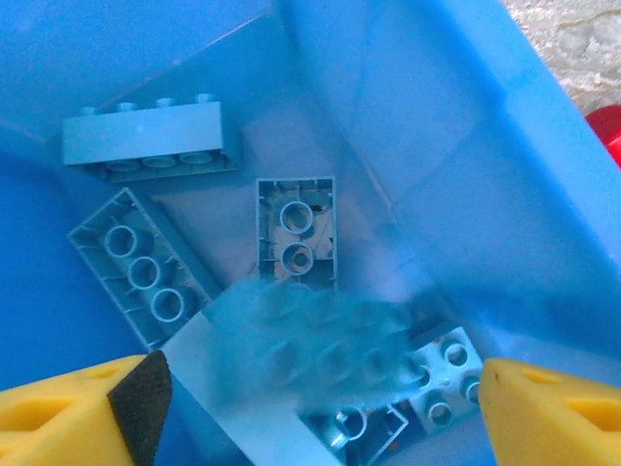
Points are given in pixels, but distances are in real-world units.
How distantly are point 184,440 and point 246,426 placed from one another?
0.065 m

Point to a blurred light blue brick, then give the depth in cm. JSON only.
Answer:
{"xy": [304, 341], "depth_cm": 11.5}

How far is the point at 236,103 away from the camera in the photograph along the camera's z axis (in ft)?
0.593

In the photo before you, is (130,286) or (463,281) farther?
(130,286)

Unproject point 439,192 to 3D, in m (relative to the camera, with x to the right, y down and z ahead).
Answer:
(0.040, -0.012, 0.120)

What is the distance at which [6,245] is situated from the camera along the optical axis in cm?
13.7

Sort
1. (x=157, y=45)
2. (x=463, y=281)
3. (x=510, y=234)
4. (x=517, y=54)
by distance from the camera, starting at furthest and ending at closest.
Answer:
1. (x=157, y=45)
2. (x=463, y=281)
3. (x=510, y=234)
4. (x=517, y=54)

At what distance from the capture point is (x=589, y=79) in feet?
0.575

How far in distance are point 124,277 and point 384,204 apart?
116 mm

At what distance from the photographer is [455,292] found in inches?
6.01

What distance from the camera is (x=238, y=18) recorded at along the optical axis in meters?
0.173

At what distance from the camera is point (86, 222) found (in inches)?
6.33

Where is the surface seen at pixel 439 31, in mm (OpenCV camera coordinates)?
(27, -42, 80)

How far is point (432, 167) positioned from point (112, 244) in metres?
0.127

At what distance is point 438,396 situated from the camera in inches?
5.74

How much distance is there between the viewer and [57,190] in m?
0.176

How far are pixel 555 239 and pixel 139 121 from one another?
0.143m

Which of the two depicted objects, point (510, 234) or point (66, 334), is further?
point (66, 334)
